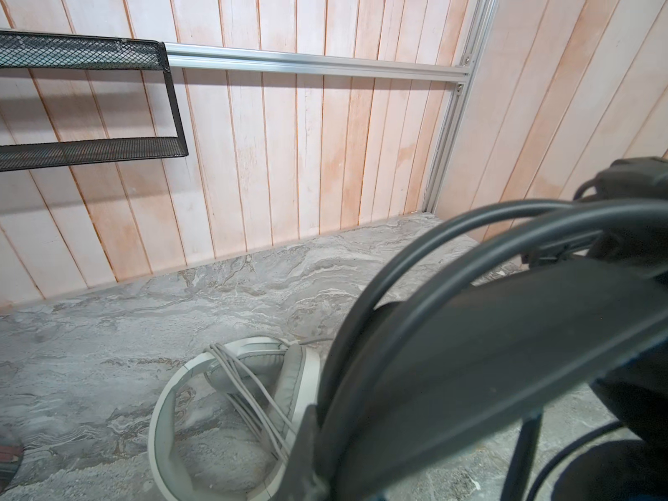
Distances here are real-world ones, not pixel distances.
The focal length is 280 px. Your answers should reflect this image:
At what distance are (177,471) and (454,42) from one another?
977 mm

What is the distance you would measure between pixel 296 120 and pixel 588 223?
65.0 centimetres

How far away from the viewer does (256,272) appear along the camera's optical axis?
0.62 metres

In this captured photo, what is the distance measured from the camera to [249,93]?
568 millimetres

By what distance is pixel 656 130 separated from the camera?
54.6cm

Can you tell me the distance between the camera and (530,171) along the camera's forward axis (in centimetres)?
72.6

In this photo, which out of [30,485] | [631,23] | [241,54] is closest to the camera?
[30,485]

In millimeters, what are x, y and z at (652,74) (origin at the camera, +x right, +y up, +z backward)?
(581, 299, -537)

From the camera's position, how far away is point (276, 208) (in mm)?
711

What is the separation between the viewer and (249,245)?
71.5cm

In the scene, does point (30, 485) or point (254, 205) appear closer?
point (30, 485)

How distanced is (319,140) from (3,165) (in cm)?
53.4

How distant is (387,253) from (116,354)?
1.917 ft

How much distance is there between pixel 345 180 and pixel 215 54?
0.40 meters

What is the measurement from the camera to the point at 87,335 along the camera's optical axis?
0.46 metres

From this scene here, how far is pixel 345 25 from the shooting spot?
604mm

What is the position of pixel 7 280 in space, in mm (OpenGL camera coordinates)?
(-590, -51, -490)

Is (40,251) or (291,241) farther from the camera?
(291,241)

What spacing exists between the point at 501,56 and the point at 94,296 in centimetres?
105.1

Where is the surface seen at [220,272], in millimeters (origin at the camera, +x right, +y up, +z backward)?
(-251, -46, -613)

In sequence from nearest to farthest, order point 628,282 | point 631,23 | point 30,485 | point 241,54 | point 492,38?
point 628,282 → point 30,485 → point 241,54 → point 631,23 → point 492,38

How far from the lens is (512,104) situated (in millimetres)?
730

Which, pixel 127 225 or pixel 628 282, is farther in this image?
pixel 127 225
